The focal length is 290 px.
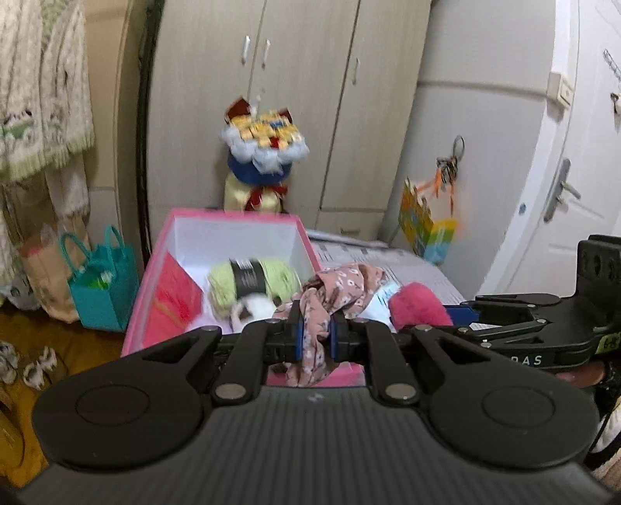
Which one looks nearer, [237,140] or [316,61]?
[237,140]

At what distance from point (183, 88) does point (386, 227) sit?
108.1 cm

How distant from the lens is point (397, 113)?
1134 millimetres

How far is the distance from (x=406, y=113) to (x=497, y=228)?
668 mm

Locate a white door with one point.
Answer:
(575, 175)

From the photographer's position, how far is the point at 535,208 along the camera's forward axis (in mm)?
703

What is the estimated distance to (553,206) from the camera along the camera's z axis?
701 millimetres

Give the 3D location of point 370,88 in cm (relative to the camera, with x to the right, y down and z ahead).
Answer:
(22.9, -61.1, 104.3)

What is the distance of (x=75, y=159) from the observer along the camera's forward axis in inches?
31.56

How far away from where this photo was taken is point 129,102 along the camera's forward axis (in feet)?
3.017

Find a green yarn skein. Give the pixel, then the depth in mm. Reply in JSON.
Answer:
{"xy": [252, 280], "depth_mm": 375}

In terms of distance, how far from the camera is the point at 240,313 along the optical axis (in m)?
0.326

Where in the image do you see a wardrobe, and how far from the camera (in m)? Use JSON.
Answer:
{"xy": [295, 97], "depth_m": 0.975}

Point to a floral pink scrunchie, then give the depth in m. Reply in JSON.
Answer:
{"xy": [342, 289], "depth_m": 0.137}

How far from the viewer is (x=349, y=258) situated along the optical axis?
2.040 ft

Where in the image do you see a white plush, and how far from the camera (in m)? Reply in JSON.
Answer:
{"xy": [254, 307], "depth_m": 0.327}

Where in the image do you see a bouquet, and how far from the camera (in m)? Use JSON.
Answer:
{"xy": [264, 144], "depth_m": 0.765}

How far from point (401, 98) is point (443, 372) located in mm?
1271

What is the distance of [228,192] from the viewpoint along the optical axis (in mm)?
916

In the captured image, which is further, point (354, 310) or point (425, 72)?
point (425, 72)

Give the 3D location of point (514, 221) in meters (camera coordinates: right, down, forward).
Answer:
(0.598, -0.054, 0.713)

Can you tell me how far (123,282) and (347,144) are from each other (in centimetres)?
102.0

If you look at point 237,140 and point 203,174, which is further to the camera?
point 203,174
